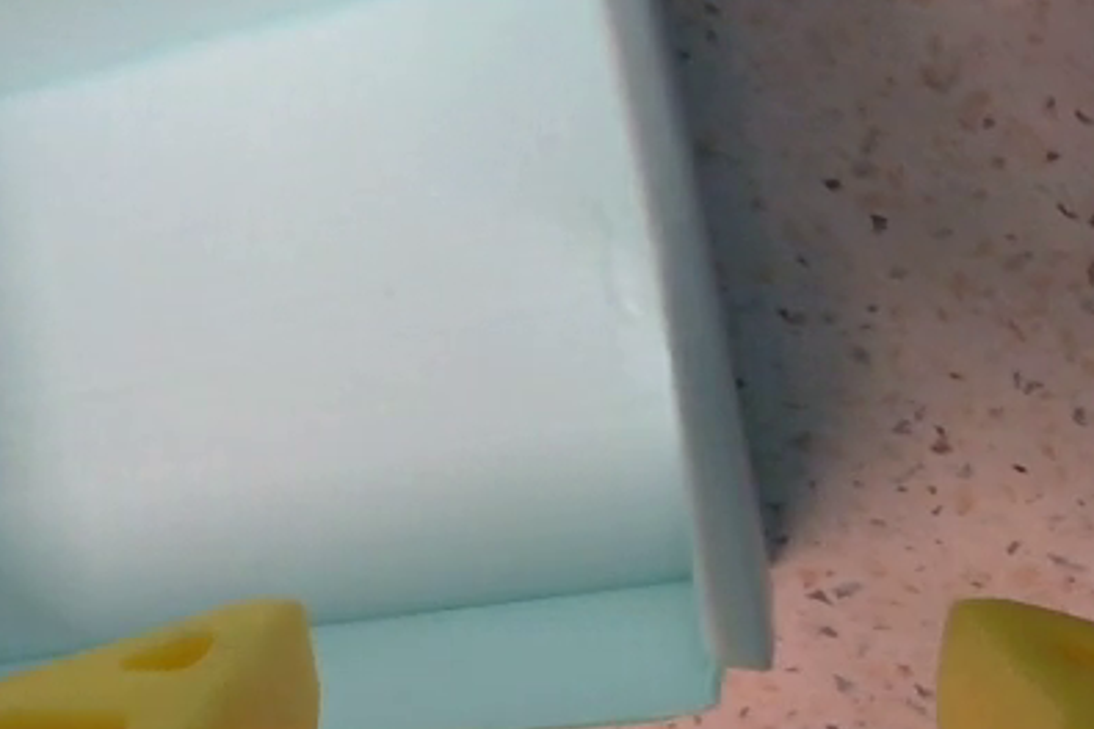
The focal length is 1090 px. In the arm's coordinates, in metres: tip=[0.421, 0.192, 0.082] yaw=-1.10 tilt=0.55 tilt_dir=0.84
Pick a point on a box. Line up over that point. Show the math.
Box: at (214, 233)
Where the gripper would land: (674, 583)
Offset right in the picture ≈ -0.085 m
Offset up in the picture ≈ 0.043 m
Picture right, in the arm's axes = (cos(yaw), sin(yaw)) = (cos(-1.10), sin(-1.10)) = (0.454, -0.891)
Picture up, in the arm's axes = (-sin(yaw), cos(yaw)) = (0.891, 0.454)
Move = offset right * picture right + offset up * picture up = -0.085 * (0.454, -0.891) + 0.043 * (0.891, 0.454) = (0.000, 0.095) m
New position = tip + move = (0.421, 0.192) + (0.000, 0.095) = (0.421, 0.287) m
Length of the move = sqrt(0.000^2 + 0.095^2) = 0.095 m
Already lined up (within 0.02 m)? 0.095 >= 0.02, so no
